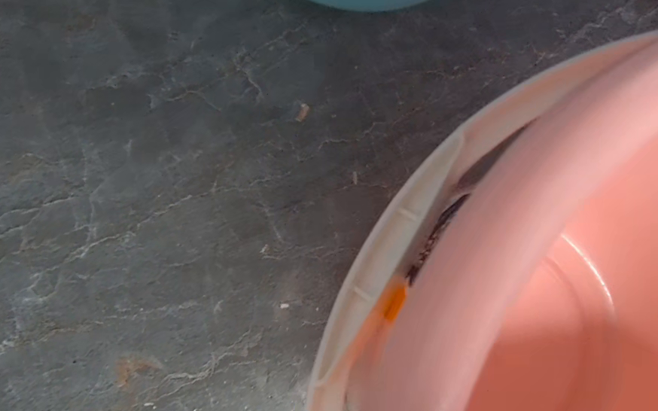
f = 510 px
[INFO] estimated depth of the spot at (418, 15): 0.268 meters
[INFO] the spot at (298, 56) range from camera: 0.259 meters
[INFO] the spot at (275, 290) camera depth: 0.253 meters
[INFO] Distance (the spot at (298, 56), the spot at (275, 290)): 0.108 meters
[INFO] line length the spot at (108, 316) to the spot at (59, 324): 0.021 meters
